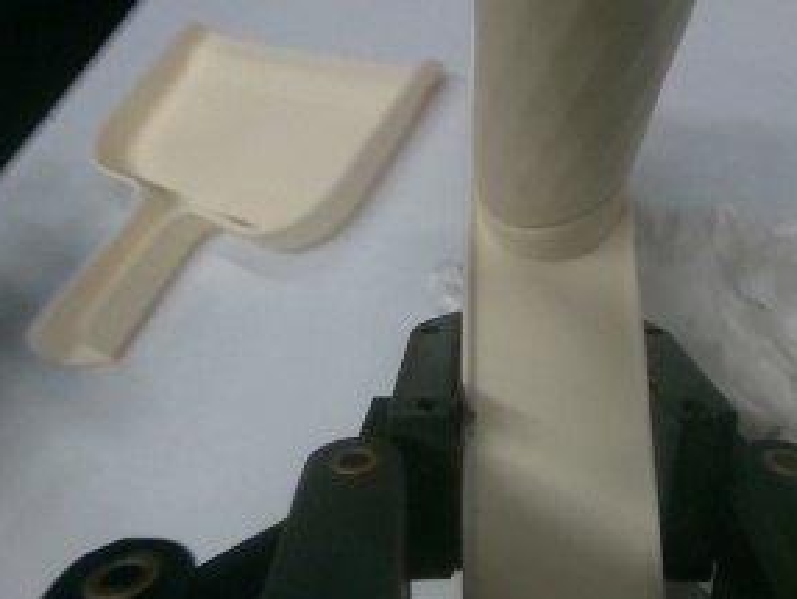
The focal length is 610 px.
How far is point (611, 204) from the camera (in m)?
0.090
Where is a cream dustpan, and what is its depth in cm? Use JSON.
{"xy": [252, 132], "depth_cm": 28.8}
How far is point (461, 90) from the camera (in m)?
0.251
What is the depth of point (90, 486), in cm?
23.5
